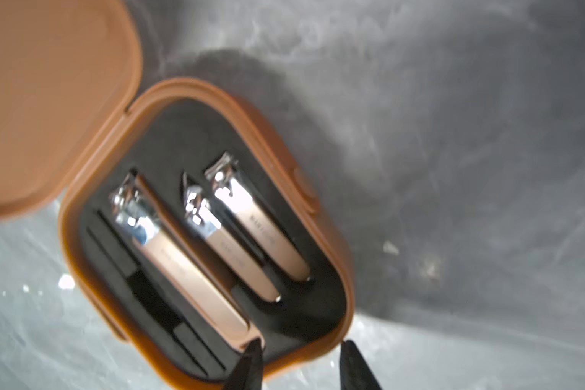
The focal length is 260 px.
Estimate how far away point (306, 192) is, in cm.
9.2
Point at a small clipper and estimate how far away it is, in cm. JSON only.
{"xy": [231, 187], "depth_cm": 9.2}
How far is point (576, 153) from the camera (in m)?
0.079
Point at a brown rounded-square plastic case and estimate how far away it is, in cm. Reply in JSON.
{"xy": [30, 121], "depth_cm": 8.8}
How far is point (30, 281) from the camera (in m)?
0.153
